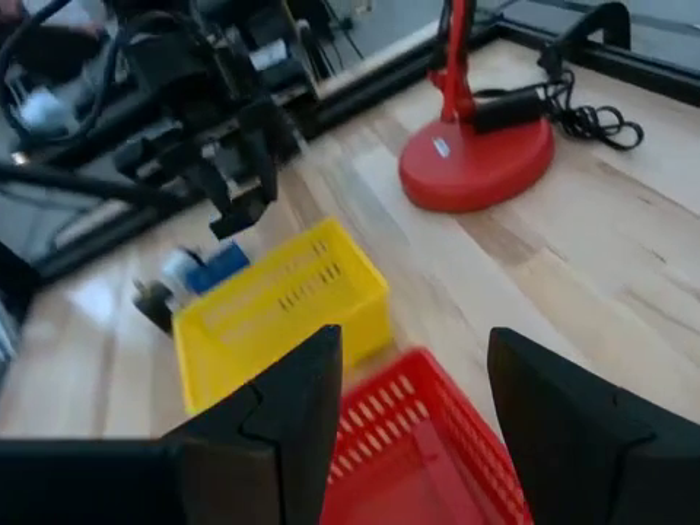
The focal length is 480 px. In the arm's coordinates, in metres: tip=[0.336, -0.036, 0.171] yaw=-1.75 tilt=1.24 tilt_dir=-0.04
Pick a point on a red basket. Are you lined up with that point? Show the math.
Red basket: pixel (403, 487)
Going straight down, the gripper lands: below the picture
Gap right in the picture ~ -0.065 m
Gap up in the picture ~ 0.051 m
Picture right, in the arm's axes = (cos(yaw), sin(yaw)) = (cos(-1.75), sin(-1.75)) = (-0.178, -0.984)
Picture up, in the arm's axes = (-sin(yaw), cos(yaw)) = (0.984, -0.178)
Move = gap right * picture right + gap up * picture up = -0.065 * (-0.178, -0.984) + 0.051 * (0.984, -0.178) = (0.062, 0.055) m
Goal = tip + move = (0.336, -0.036) + (0.062, 0.055) = (0.398, 0.019) m
Distance to move = sqrt(0.062**2 + 0.055**2) = 0.083 m
Lined up (within 0.02 m)? 0.083 >= 0.02, so no
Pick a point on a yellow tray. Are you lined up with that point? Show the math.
Yellow tray: pixel (315, 285)
Going straight down, the gripper lands: below the picture
Gap right in the picture ~ -0.128 m
Gap up in the picture ~ 0.227 m
Picture right, in the arm's axes = (cos(yaw), sin(yaw)) = (cos(-1.75), sin(-1.75)) = (-0.178, -0.984)
Picture up, in the arm's axes = (-sin(yaw), cos(yaw)) = (0.984, -0.178)
Move = gap right * picture right + gap up * picture up = -0.128 * (-0.178, -0.984) + 0.227 * (0.984, -0.178) = (0.246, 0.086) m
Goal = tip + move = (0.336, -0.036) + (0.246, 0.086) = (0.582, 0.050) m
Distance to move = sqrt(0.246**2 + 0.086**2) = 0.261 m
Lined up (within 0.02 m)? 0.261 >= 0.02, so no
